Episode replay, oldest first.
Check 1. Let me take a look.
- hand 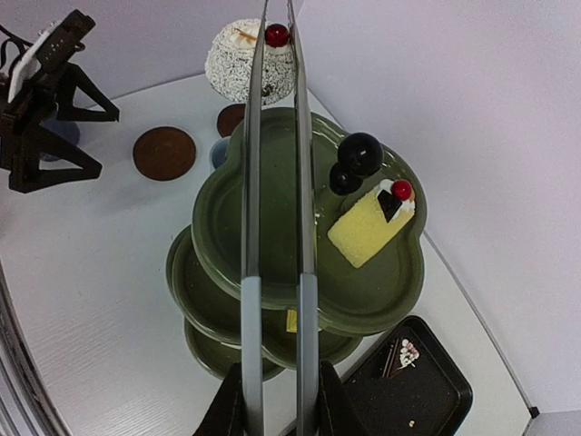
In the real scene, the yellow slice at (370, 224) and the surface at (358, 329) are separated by 7.1 cm, point to point.
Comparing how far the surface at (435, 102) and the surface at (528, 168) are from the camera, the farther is the surface at (435, 102).
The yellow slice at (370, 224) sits 20.4 cm from the camera.
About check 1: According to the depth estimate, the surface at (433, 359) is 48.3 cm from the camera.
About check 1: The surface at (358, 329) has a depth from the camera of 19.3 cm.
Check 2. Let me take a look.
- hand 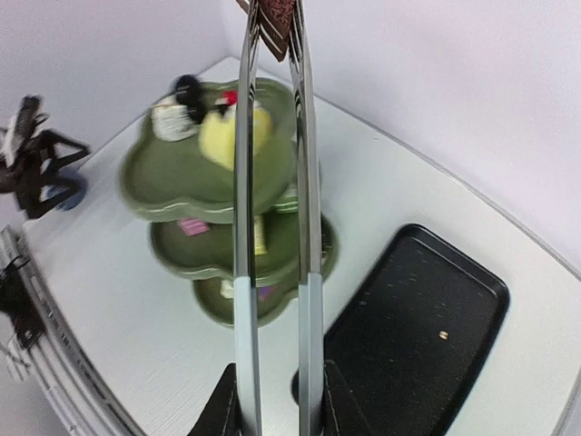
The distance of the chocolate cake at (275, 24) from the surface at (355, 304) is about 42.6 cm.
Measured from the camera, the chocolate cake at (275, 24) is 9.4 cm away.
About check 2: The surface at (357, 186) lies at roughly 55.9 cm from the camera.
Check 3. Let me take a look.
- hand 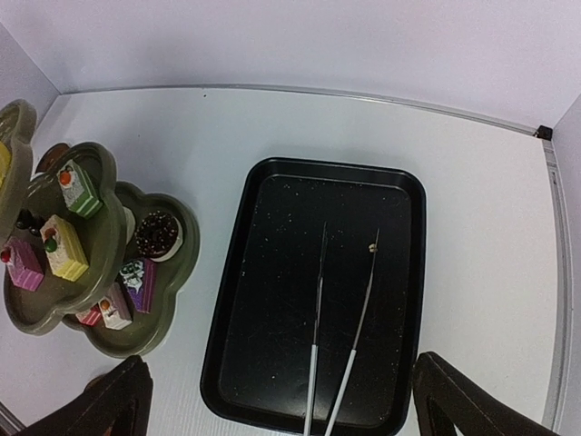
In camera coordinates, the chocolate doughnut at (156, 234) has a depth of 39.7 cm.
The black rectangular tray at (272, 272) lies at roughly 38.9 cm from the camera.
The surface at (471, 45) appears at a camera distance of 35.1 cm.
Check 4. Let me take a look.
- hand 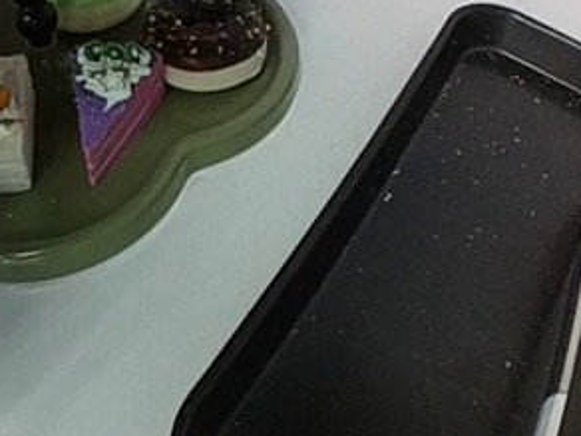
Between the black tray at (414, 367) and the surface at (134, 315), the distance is 12.3 cm.
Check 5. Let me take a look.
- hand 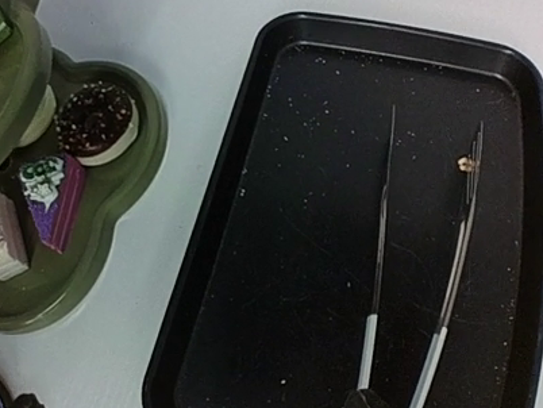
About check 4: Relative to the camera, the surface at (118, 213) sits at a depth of 29.7 cm.
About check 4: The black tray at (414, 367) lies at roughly 28.9 cm from the camera.
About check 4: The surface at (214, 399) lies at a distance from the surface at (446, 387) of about 10.2 cm.
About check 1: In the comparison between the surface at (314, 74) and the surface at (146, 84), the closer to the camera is the surface at (146, 84).
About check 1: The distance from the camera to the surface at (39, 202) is 39.3 cm.
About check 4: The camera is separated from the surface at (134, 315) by 28.7 cm.
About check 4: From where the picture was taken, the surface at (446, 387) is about 28.5 cm away.
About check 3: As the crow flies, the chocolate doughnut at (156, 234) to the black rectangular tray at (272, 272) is 16.4 cm.
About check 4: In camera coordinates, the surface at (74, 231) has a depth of 29.9 cm.
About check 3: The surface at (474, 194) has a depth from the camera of 39.2 cm.
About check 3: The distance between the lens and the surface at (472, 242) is 36.7 cm.
